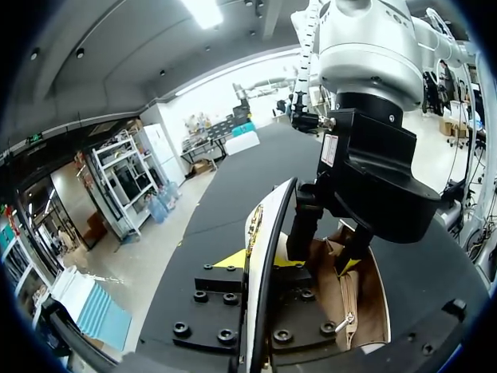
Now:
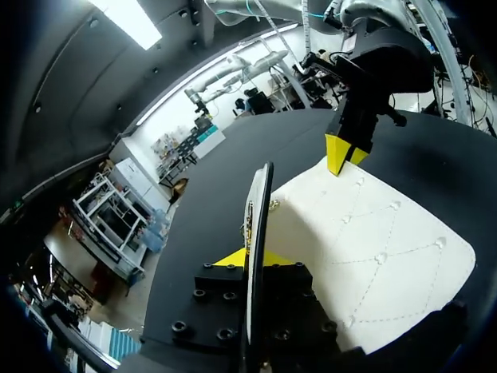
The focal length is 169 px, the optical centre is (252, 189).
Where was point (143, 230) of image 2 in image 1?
[152, 197]
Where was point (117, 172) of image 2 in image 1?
[143, 134]
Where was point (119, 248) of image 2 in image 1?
[123, 207]
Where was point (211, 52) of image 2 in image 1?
[266, 47]
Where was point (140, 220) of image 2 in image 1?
[152, 186]
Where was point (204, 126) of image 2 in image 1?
[241, 117]
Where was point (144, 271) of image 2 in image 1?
[141, 236]
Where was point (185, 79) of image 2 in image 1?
[234, 65]
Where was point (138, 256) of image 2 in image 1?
[139, 219]
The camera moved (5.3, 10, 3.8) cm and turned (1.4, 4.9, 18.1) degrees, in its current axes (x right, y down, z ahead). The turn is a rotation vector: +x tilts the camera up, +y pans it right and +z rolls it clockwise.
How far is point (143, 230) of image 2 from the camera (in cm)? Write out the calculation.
In image 1: (152, 197)
Lens distortion: too large to triangulate
Depth by eye ≈ 282.6 cm
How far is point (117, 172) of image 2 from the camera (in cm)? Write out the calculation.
In image 1: (143, 134)
Lens distortion: too large to triangulate
Depth by eye ≈ 365.0 cm
